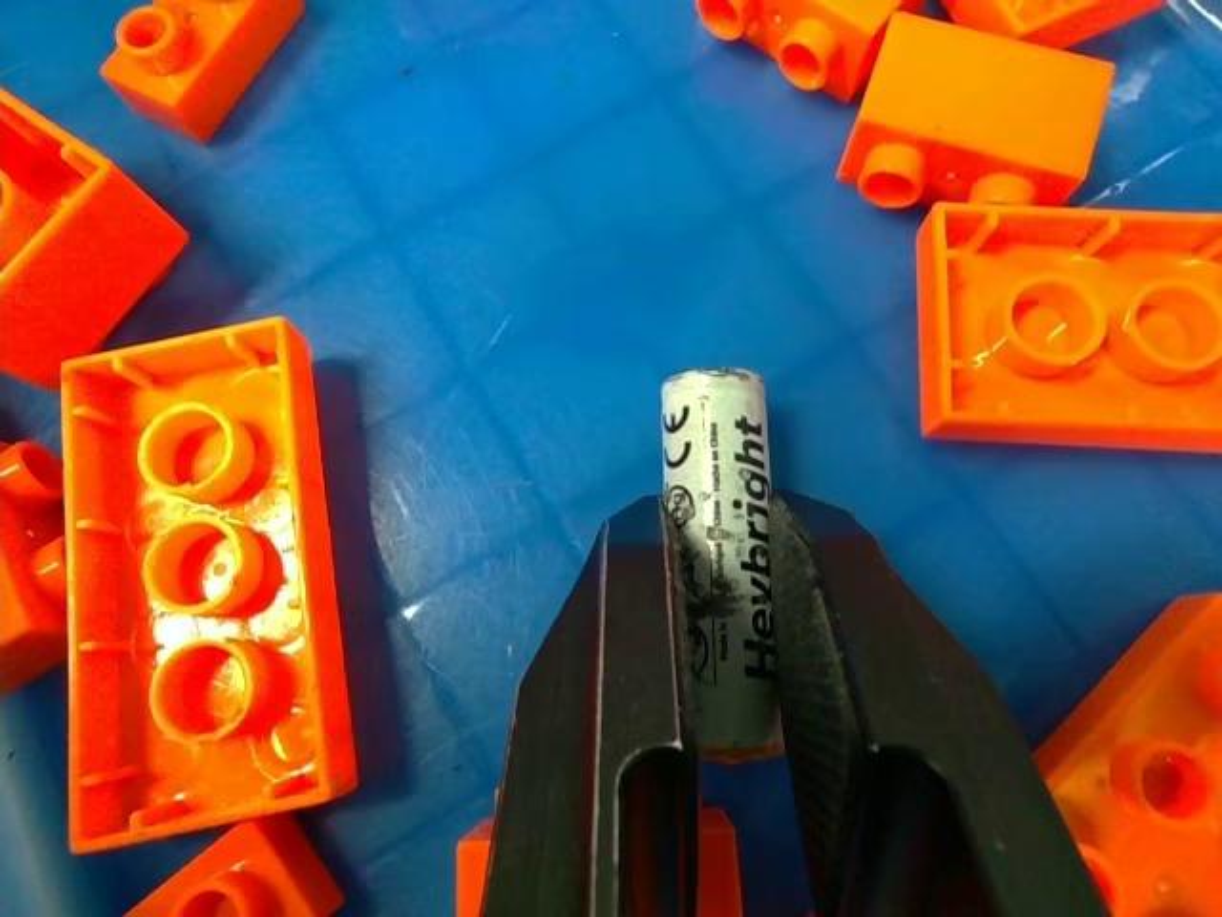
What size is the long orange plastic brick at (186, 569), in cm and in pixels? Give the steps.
True span ~ 6.4 cm
Opposite edges: (162, 342), (215, 825)
Span in the image = sqrt((215 - 162)**2 + (825 - 342)**2) = 486 px
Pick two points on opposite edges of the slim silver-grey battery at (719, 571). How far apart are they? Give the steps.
True span ~ 4.9 cm
Opposite edges: (712, 371), (727, 759)
Span in the image = sqrt((727 - 712)**2 + (759 - 371)**2) = 388 px
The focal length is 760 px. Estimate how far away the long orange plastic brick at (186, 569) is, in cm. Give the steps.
Distance from the camera = focal length * true span / span in the image = 760 * 6.4 / 486 = 10.0 cm
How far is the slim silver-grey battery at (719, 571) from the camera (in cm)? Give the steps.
Distance from the camera = focal length * true span / span in the image = 760 * 4.9 / 388 = 9.6 cm
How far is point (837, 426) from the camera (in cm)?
11.4
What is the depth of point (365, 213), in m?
0.127
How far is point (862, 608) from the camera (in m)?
0.070
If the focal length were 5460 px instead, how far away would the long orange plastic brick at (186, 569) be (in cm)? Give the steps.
Distance from the camera = focal length * true span / span in the image = 5460 * 6.4 / 486 = 71.9 cm
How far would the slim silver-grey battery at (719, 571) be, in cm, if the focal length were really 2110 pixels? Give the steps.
Distance from the camera = focal length * true span / span in the image = 2110 * 4.9 / 388 = 26.6 cm
